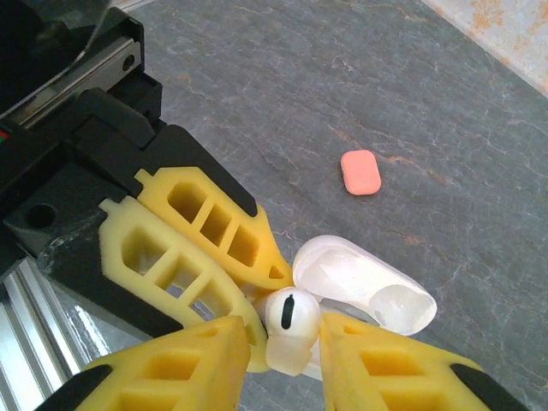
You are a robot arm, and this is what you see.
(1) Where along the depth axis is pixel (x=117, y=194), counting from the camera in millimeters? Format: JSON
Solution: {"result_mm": 85}
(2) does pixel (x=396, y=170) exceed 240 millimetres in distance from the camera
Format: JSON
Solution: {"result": true}
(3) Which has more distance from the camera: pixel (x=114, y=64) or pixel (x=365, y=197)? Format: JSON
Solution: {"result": "pixel (x=365, y=197)"}
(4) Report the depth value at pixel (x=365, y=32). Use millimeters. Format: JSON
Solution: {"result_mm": 544}
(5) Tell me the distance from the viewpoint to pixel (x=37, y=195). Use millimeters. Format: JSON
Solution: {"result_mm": 78}
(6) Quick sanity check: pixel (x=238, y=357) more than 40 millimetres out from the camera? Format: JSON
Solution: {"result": true}
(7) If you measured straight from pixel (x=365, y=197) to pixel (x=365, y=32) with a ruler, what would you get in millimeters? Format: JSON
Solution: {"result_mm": 299}
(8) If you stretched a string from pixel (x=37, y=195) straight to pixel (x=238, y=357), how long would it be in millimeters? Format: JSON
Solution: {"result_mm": 63}
